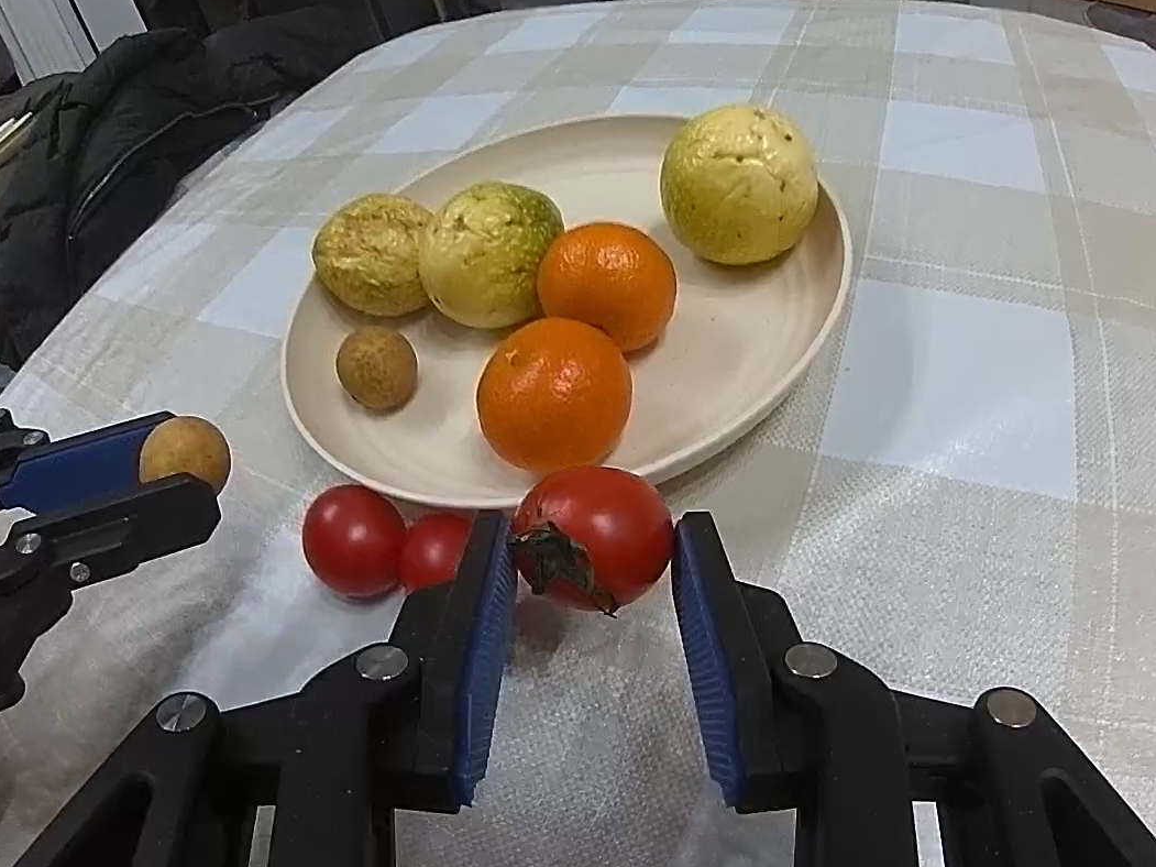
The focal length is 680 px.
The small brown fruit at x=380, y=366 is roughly one inch across.
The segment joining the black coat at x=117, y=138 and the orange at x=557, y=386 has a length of thirty inches.
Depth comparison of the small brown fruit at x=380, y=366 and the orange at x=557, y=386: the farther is the small brown fruit.
